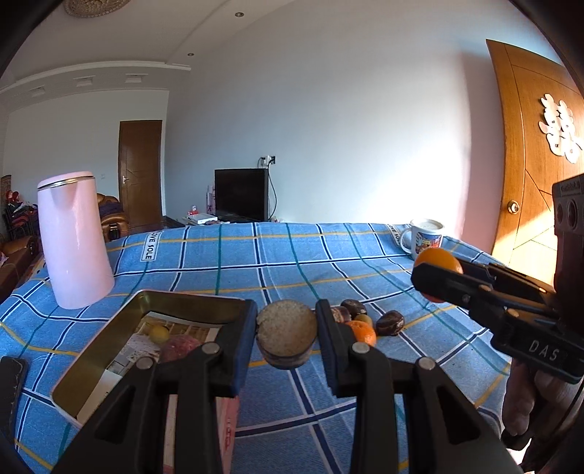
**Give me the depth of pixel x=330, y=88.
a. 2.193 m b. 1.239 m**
b

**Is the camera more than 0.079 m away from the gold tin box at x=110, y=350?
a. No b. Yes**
b

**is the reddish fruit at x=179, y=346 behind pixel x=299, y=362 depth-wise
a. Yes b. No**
a

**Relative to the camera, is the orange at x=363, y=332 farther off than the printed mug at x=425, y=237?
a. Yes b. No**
b

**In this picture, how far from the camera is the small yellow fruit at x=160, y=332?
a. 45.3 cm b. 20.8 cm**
b

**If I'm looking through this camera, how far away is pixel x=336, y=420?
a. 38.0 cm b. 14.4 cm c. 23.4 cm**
b

